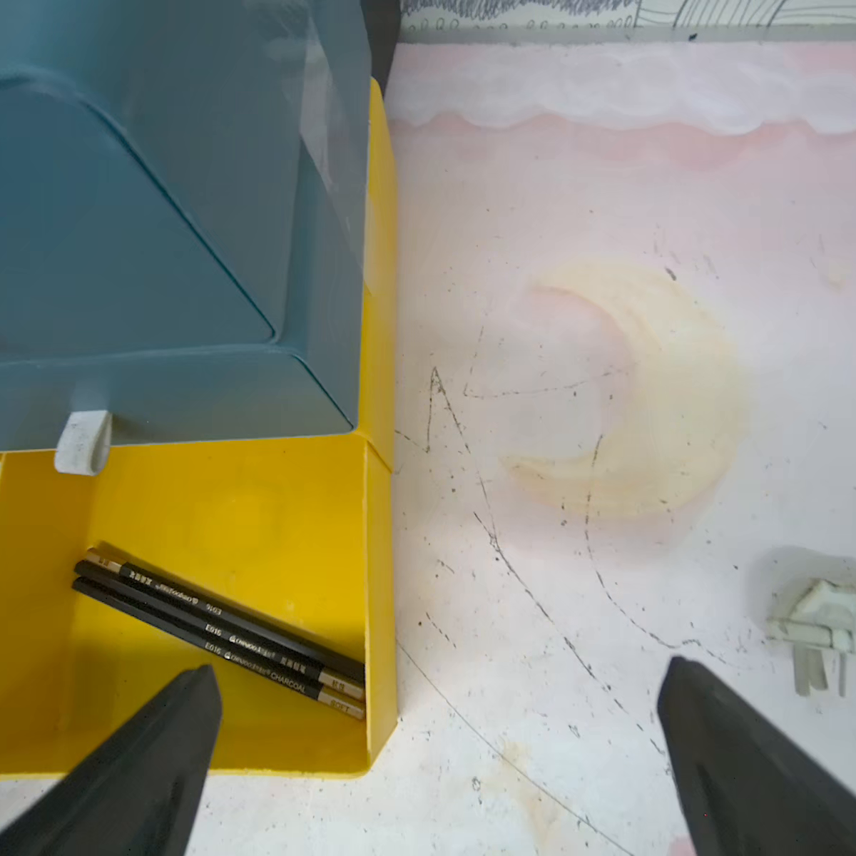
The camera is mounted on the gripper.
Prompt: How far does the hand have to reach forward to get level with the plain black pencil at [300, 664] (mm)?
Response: 102 millimetres

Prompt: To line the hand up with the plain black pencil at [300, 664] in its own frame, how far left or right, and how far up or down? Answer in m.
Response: left by 0.069 metres / down by 0.124 metres

